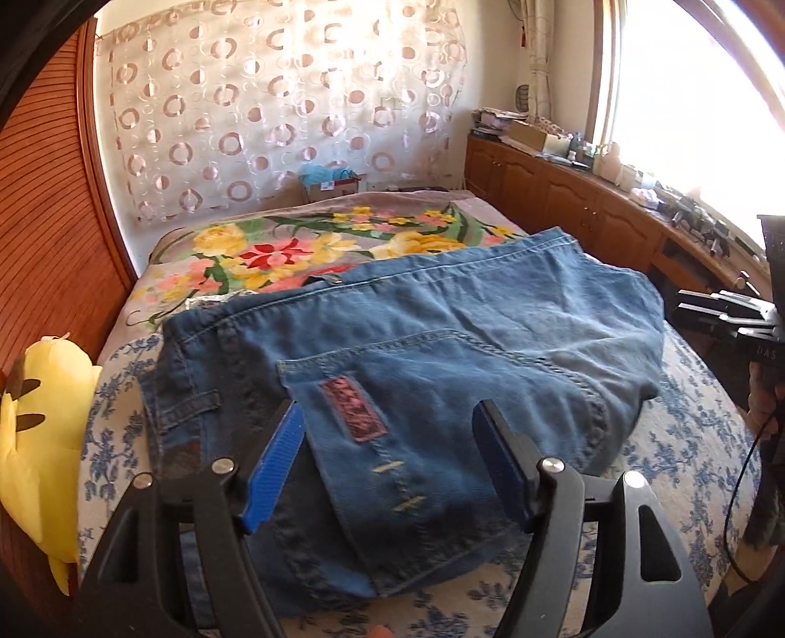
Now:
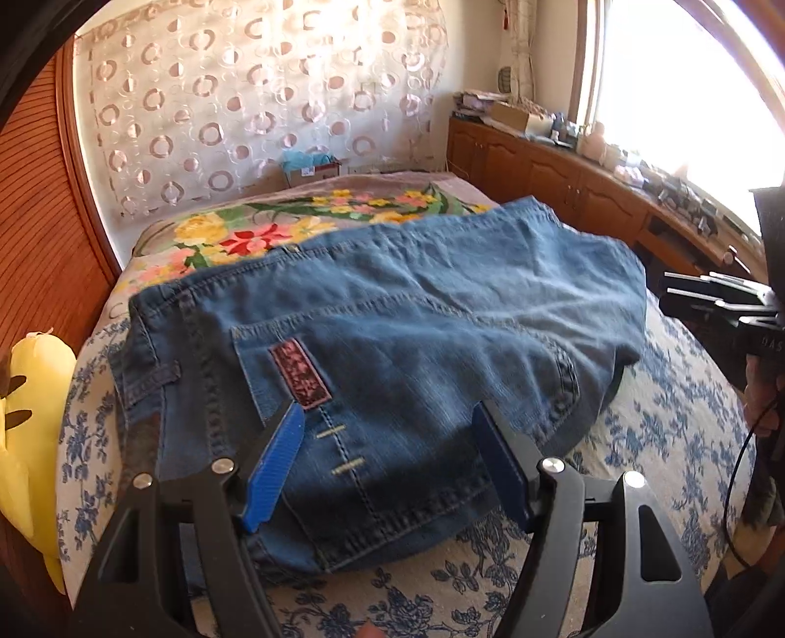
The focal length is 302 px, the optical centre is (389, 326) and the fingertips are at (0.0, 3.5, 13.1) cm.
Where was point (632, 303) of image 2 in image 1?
[651, 338]
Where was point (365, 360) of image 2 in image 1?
[420, 401]
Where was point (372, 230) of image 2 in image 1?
[409, 262]
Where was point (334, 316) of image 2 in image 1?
[381, 353]
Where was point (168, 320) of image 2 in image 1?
[206, 347]
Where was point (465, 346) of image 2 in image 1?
[511, 389]
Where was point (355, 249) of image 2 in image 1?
[396, 283]
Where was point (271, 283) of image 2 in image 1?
[316, 317]
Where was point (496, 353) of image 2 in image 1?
[538, 395]
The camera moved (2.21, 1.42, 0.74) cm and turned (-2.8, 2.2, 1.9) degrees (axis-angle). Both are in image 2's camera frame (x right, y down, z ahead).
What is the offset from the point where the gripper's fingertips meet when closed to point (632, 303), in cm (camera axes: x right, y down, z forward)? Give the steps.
Match in image 1: (651, 338)
Lens distortion: too large to triangulate
Estimated depth: about 20.2 cm
Right of the camera: about 21.4 cm
Down from the camera: about -2.0 cm
Offset = (right, down, depth) - fingertips = (21.4, -2.0, 20.2) - (0.0, 3.5, 13.1) = (21.4, -5.5, 7.1) cm
If I closed now, would that point be between the fingertips? no
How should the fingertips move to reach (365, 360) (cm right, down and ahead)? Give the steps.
Match in image 1: (420, 401)
Lens distortion: small
Without the rotation = (420, 401) rotated by (2.8, -2.2, -1.9) degrees = (410, 384)
Parallax in x = 410 - 365 = 45 px
Pixels from centre = 410 - 389 = 21 px
Depth = (focal length * move right - pixels from centre * move ahead) / parallax = (302 * 2.21 - 21 * 0.74) / 45 = (667.42 - 15.54) / 45 = 651.88 / 45 = 14.5 cm
Right of the camera = (x - centre x) * depth / focal length = (365 - 389) * 14.5 / 302 = -1.2 cm
Down from the camera = (y - centre y) * depth / focal length = (360 - 326) * 14.5 / 302 = 1.6 cm
Offset = (right, down, depth) - fingertips = (-1.2, 1.6, 14.5) - (0.0, 3.5, 13.1) = (-1.2, -1.9, 1.4) cm
If I closed now, would that point be between the fingertips? no
